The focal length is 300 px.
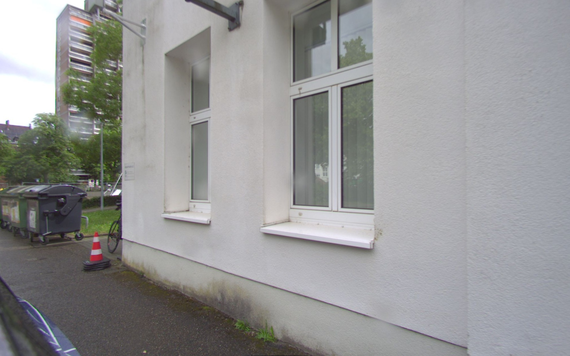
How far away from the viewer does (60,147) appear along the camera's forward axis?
47.2 metres

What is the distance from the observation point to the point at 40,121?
152 ft

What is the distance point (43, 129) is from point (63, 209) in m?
50.2

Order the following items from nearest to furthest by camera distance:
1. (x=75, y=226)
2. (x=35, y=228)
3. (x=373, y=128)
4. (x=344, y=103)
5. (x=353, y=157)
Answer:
1. (x=344, y=103)
2. (x=373, y=128)
3. (x=353, y=157)
4. (x=35, y=228)
5. (x=75, y=226)

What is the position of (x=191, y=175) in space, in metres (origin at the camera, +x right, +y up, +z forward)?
(-1.35, 0.03, 4.47)

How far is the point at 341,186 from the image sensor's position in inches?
109

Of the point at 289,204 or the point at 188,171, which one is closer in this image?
the point at 289,204

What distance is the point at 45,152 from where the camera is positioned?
47.1 m

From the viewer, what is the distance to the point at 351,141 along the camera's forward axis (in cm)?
321

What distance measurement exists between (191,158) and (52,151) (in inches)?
2243

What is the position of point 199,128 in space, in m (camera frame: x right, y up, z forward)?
(-1.16, 0.69, 4.28)

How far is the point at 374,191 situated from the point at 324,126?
3.25ft

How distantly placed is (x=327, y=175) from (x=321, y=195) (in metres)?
0.24

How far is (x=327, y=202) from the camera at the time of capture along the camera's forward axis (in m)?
3.46

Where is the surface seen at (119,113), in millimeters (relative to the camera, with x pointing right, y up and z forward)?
(-9418, 3603, 17333)

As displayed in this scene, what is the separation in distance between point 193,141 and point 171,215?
110cm

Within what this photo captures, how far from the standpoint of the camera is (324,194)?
137 inches

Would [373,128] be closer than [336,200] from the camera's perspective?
No

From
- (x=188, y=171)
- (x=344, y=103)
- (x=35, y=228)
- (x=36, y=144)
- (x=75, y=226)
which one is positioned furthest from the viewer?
(x=36, y=144)

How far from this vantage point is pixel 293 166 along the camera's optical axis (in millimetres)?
3125

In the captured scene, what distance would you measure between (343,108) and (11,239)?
402 inches

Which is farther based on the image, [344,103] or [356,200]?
[356,200]

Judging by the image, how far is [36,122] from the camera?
46.2 metres
